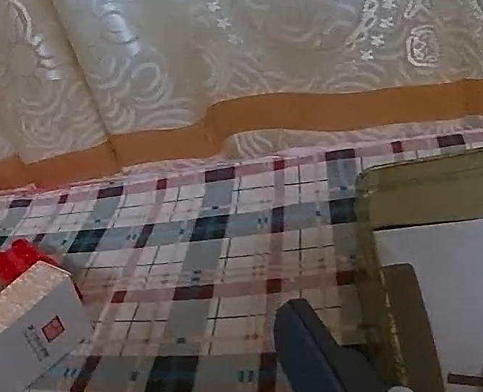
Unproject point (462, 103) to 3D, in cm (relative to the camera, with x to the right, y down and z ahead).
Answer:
(17.5, -6.7, 31.1)

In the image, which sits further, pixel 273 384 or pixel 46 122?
pixel 46 122

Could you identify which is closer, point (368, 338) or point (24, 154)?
point (368, 338)

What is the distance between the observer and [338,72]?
0.31 m

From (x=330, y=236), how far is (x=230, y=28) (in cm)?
16.3

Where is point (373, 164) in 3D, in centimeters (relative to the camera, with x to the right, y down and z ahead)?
(9.0, -2.1, 29.4)

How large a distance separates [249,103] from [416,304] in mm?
221

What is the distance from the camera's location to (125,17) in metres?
0.28

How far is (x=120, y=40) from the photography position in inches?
11.11

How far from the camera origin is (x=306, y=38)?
30.0 centimetres

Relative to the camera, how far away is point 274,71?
0.32 meters

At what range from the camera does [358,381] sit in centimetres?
8.3

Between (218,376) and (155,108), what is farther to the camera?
(155,108)

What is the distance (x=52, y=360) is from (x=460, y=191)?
0.725ft

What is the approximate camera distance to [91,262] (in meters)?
0.27

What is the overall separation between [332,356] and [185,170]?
0.25 m

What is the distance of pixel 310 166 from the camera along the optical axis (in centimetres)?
30.4
